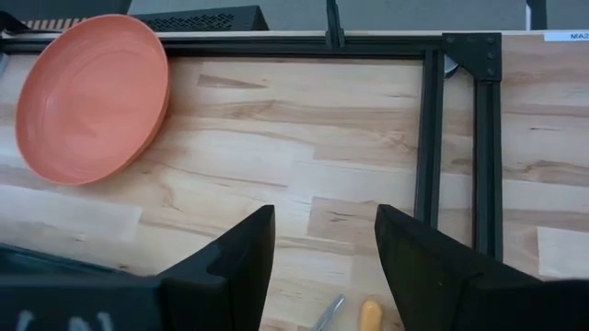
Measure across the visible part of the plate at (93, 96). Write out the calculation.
True size: about 24.7 cm
Edges: (28, 165), (156, 37)
Apparent size = sqrt((156 - 28)^2 + (165 - 37)^2) = 181 px
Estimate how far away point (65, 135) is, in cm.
44.7
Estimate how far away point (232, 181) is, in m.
0.364
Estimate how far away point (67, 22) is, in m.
0.567
